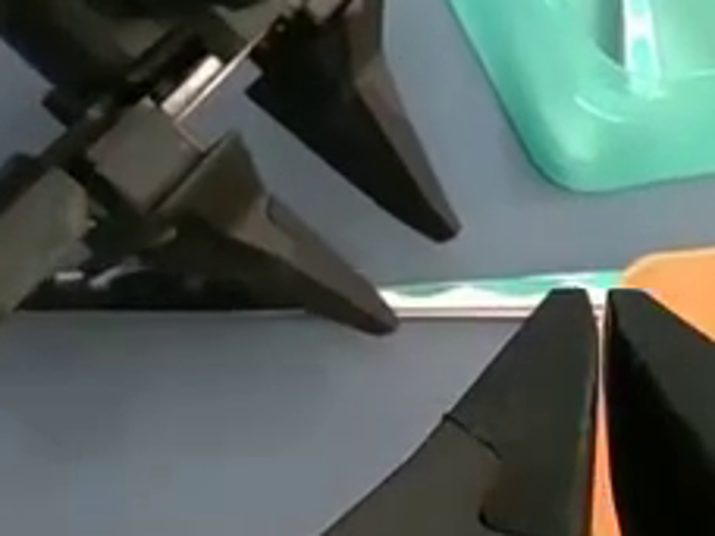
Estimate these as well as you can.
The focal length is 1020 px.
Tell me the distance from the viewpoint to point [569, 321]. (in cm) approx. 9.5 cm
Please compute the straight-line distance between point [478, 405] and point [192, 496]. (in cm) approx. 20.2 cm
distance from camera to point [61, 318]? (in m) approx. 0.291 m
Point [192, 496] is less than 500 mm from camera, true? yes
